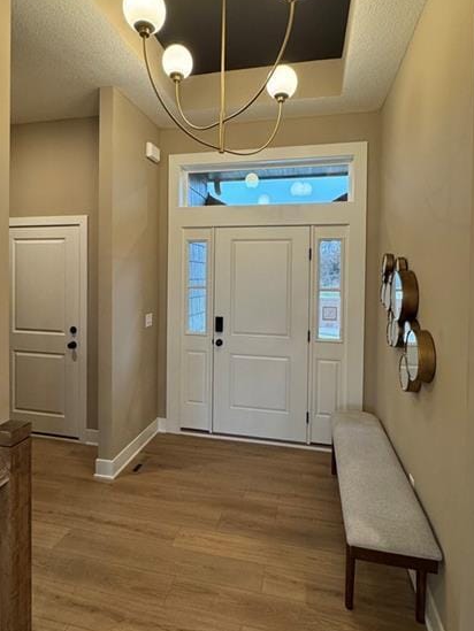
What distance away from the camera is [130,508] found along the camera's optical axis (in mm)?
2583

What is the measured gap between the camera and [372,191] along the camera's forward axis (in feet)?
10.1

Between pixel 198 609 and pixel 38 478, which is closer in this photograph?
pixel 198 609

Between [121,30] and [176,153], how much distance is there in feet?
4.50

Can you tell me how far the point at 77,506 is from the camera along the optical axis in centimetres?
260

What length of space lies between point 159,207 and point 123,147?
758mm

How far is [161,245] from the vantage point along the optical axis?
11.7 feet

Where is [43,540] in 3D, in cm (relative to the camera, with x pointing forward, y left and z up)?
(227, 113, -129)

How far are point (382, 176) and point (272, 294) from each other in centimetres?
136

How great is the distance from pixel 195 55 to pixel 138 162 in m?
0.96

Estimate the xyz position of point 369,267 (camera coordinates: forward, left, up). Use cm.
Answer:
(316, -113, 43)

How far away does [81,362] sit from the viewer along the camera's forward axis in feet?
11.2

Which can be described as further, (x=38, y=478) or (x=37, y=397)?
(x=37, y=397)

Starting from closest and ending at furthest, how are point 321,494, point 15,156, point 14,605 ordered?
1. point 14,605
2. point 321,494
3. point 15,156

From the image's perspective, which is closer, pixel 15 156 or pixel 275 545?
pixel 275 545

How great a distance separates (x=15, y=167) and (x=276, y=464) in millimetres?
3560

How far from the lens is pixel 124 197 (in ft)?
9.51

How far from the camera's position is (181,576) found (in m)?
2.04

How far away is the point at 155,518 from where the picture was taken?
2.48 meters

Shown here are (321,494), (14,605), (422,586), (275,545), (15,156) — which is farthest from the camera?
(15,156)

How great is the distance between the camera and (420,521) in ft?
5.95

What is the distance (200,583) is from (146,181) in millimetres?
2929

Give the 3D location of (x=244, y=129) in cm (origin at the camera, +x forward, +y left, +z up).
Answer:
(324, -7, 172)
